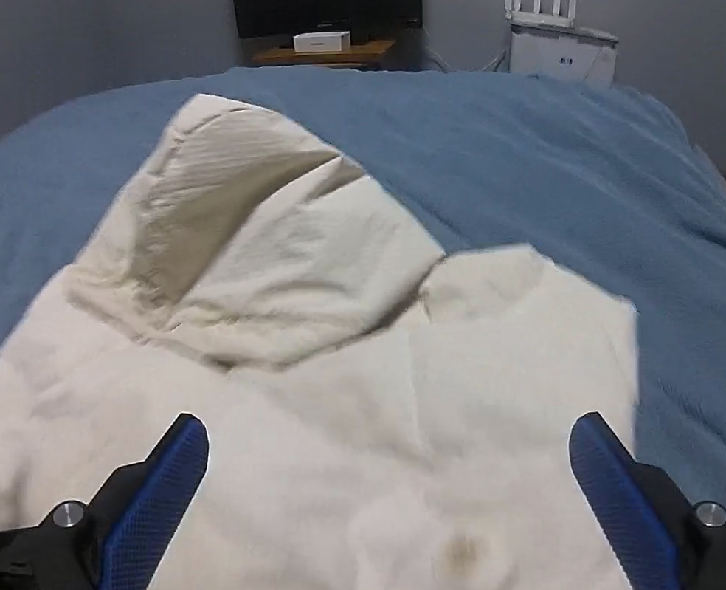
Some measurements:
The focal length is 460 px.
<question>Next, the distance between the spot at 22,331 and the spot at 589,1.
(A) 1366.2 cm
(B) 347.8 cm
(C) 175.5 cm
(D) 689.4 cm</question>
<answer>(C) 175.5 cm</answer>
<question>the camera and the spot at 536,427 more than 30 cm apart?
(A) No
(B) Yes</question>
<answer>(A) No</answer>
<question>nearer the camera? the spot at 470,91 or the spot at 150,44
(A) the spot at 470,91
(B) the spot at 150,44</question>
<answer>(A) the spot at 470,91</answer>
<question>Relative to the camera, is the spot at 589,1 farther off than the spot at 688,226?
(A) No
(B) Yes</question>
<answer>(B) Yes</answer>
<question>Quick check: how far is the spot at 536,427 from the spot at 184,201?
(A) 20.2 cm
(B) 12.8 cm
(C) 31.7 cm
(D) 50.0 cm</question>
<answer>(C) 31.7 cm</answer>
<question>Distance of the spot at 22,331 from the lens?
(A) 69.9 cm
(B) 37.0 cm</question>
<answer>(B) 37.0 cm</answer>
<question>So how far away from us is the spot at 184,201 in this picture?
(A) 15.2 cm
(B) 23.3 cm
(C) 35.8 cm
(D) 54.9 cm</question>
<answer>(C) 35.8 cm</answer>
